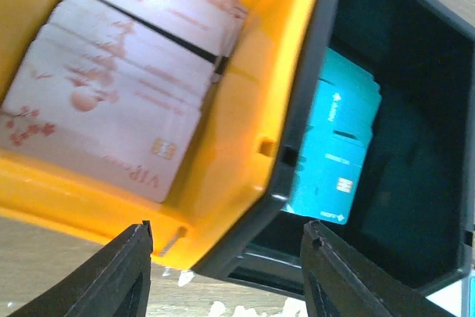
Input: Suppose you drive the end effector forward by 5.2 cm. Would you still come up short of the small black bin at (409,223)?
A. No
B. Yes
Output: B
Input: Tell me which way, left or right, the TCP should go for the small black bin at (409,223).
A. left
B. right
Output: B
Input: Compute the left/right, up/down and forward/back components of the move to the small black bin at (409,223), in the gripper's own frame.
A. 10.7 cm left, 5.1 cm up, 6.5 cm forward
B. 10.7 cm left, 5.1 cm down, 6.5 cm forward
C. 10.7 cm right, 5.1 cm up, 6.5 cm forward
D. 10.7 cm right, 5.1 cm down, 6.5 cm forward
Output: D
